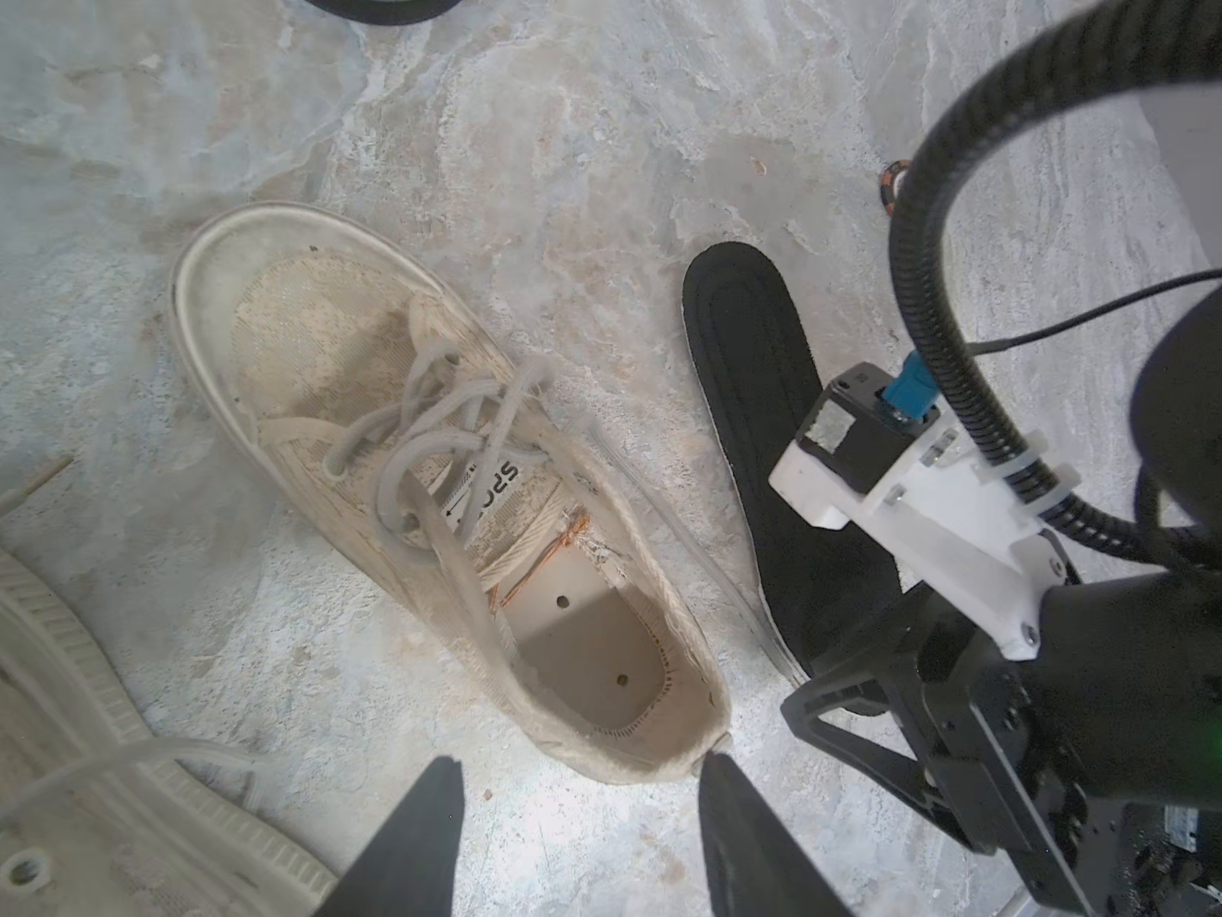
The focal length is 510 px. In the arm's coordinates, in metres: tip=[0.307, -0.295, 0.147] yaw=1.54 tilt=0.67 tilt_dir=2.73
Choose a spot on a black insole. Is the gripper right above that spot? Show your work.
Black insole: at (744, 372)
Spot straight below the gripper: (501, 652)
Offset right in the image ≈ 0.120 m
Offset up in the image ≈ 0.124 m
Image right, in the arm's axes = (cos(yaw), sin(yaw)) = (cos(1.54), sin(1.54)) = (0.031, 1.000)
Image up, in the arm's axes = (-sin(yaw), cos(yaw)) = (-1.000, 0.031)
Move = offset right × image right + offset up × image up = 0.120 × (0.031, 1.000) + 0.124 × (-1.000, 0.031) = (-0.120, 0.124) m
Target = tip + move = (0.307, -0.295) + (-0.120, 0.124) = (0.187, -0.171) m
Length of the move = √((-0.120)² + 0.124²) = 0.173 m
Lined up (within 0.02 m)? 0.173 ≥ 0.02, so no
